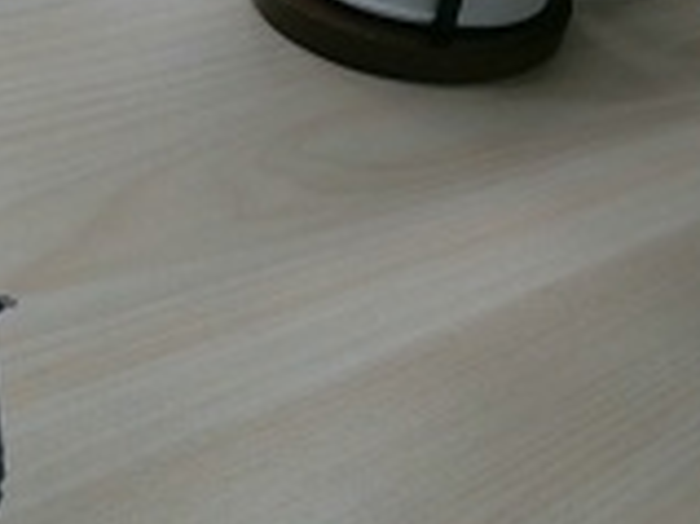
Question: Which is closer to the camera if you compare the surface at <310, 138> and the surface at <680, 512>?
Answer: The surface at <680, 512>.

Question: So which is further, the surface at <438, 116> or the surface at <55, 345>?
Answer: The surface at <438, 116>.

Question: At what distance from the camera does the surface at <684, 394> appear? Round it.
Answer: 21cm.

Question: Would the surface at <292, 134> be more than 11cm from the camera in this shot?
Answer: Yes.

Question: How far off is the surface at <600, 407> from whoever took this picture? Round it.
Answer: 20cm.

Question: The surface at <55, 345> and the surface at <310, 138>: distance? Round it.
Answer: 10cm.

